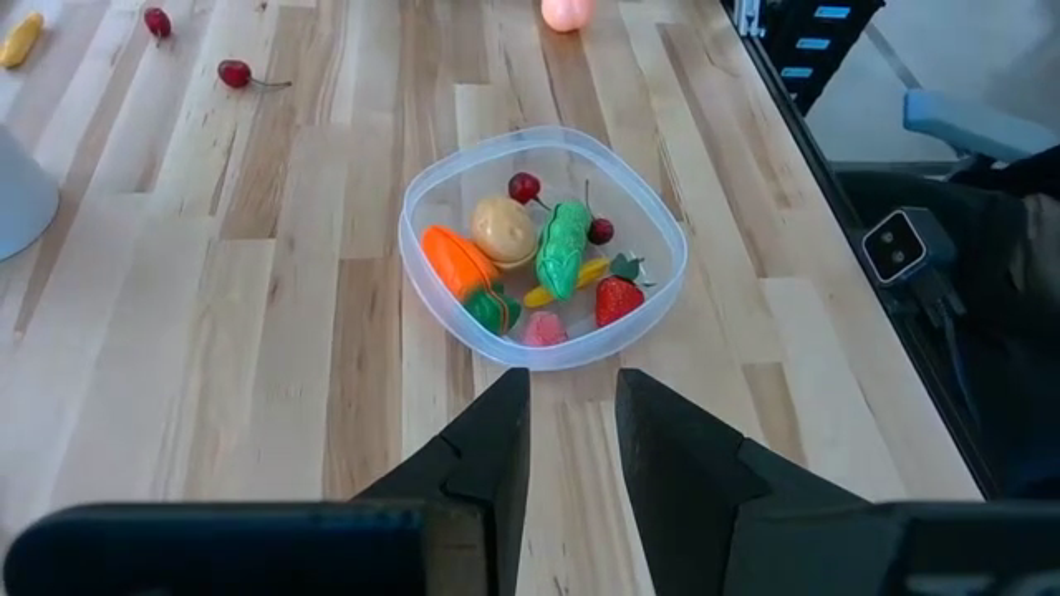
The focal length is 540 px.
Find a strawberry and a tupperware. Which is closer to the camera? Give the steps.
Strawberry: at (620, 297), depth ≈ 35.1 cm
Tupperware: at (554, 151), depth ≈ 46.3 cm
Compare the depths: 35.1 < 46.3
Closer: strawberry
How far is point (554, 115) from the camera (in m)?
0.493
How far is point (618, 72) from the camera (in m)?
0.541
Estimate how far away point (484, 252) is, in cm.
36.1
